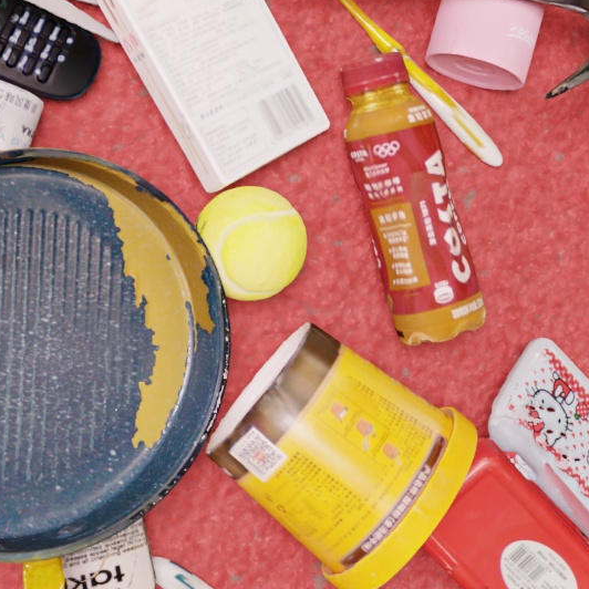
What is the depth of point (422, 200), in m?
0.59
